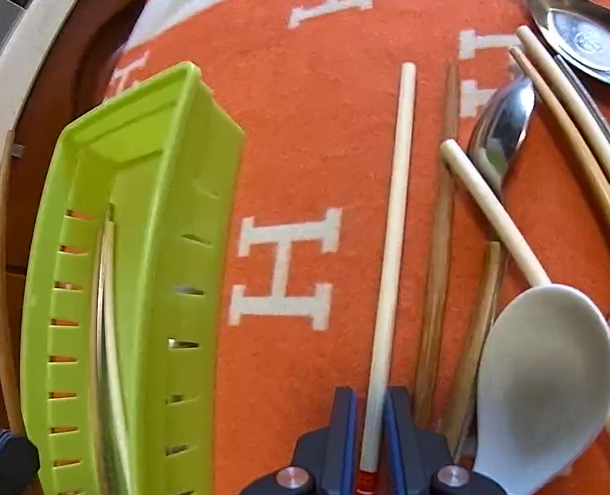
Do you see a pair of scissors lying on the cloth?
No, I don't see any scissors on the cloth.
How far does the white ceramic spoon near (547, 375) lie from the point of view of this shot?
Its depth is about 8.6 centimeters.
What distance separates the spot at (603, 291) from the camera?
That's 9.5 centimeters.
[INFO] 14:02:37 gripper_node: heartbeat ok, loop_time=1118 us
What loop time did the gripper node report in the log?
1118 us
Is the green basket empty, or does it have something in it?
It has a few thin, stick-like utensils in it.
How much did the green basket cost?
I can't tell what the basket cost from what I see.
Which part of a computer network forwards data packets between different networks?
A router
